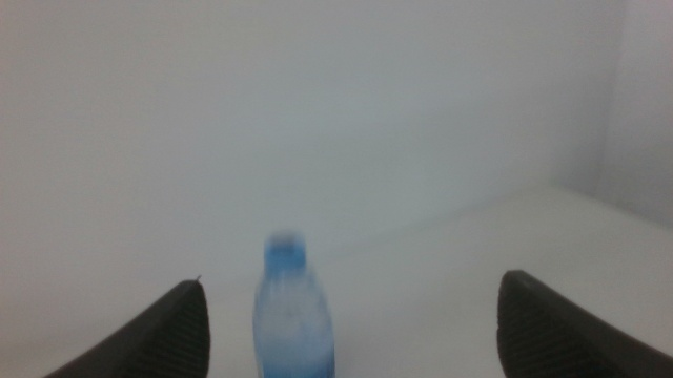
I want to know how far the bottle is from the camera.
a) 69 cm b) 251 cm c) 131 cm d) 36 cm
Answer:
d) 36 cm
Based on this wrist cam shot, is the bottle left of where the TCP is now?
a) Yes b) No
Answer:
a) Yes
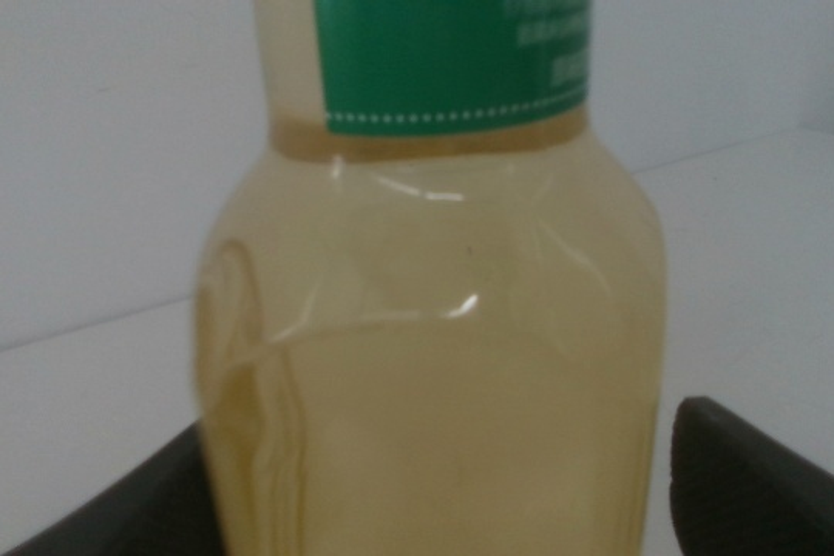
I want to know how far the bottle is from the camera.
a) 31 cm b) 45 cm c) 21 cm d) 67 cm
Answer:
a) 31 cm
